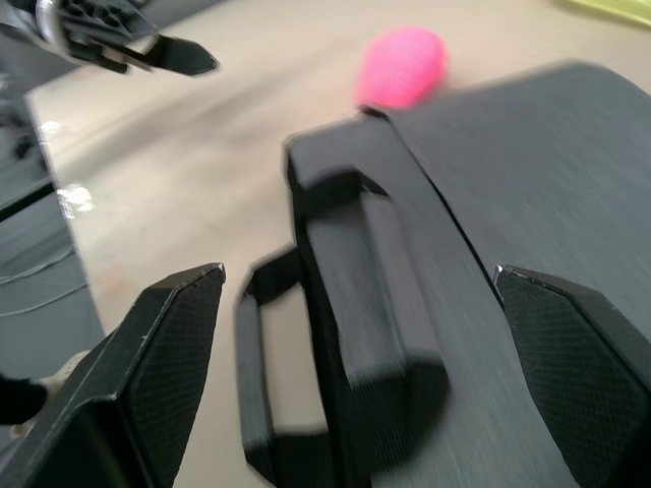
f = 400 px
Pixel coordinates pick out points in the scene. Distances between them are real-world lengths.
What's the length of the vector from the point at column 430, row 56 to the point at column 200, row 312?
approx. 34 centimeters

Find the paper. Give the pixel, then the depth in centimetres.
not in frame

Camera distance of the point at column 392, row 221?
approx. 21 centimeters

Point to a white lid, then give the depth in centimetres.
not visible

